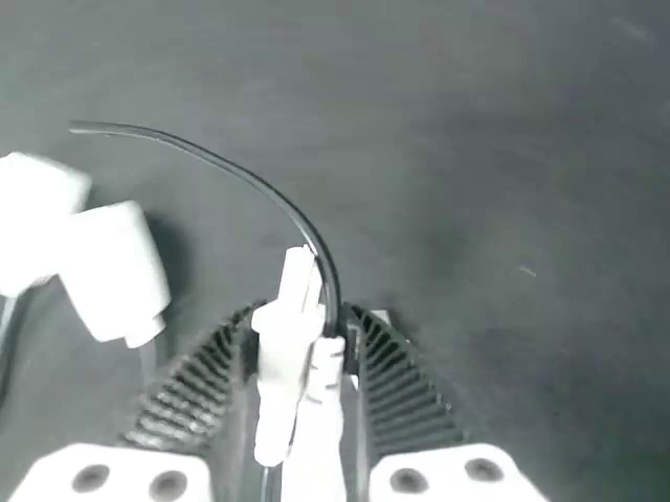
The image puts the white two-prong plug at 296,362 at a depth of 0.116m.
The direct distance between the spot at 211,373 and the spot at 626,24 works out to 0.190m.
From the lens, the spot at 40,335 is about 0.223m away.
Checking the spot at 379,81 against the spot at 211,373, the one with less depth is the spot at 211,373.
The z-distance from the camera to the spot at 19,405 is 0.227m.
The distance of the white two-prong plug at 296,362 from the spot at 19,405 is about 0.185m.
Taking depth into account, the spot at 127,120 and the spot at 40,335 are 0.108m apart.
